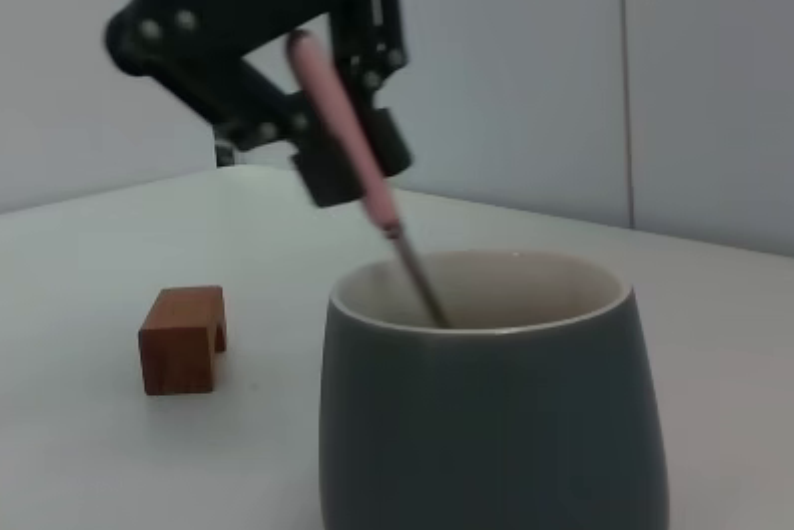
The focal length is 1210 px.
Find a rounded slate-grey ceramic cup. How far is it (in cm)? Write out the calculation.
Location: (498, 502)
Opposite edges: (321, 452), (662, 452)
Size in pixels = 662 - 321 = 341 px
Actual size ≈ 8.7 cm
Distance = focal length * actual size / size in pixels = 1210 * 8.7 / 341 = 30.9 cm
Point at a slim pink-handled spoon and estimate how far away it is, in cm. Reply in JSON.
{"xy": [315, 75], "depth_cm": 35.1}
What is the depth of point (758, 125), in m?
0.631
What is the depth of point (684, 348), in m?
0.520
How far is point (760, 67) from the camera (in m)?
0.622
